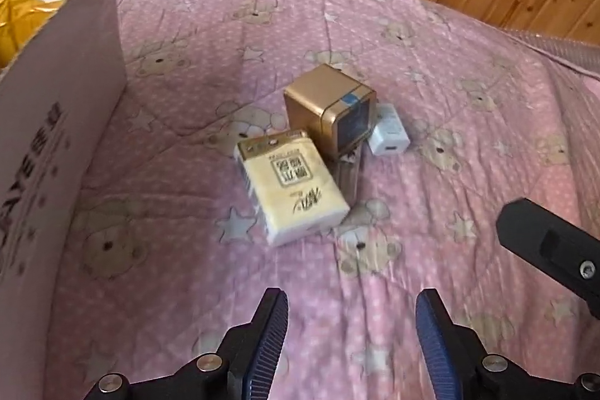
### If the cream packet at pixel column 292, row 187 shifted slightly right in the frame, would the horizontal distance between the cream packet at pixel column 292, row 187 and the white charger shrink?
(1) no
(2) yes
2

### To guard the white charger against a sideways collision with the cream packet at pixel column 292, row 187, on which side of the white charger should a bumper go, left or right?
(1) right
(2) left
2

